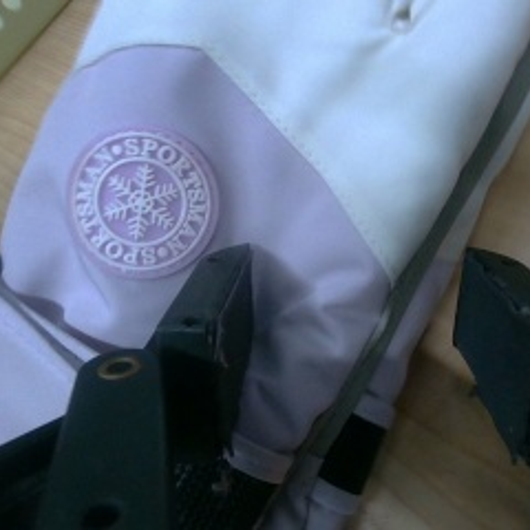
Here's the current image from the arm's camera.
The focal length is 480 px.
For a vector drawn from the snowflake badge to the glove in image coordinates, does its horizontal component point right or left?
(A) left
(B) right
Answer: (B)
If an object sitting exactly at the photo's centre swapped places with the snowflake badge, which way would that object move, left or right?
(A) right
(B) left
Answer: (B)
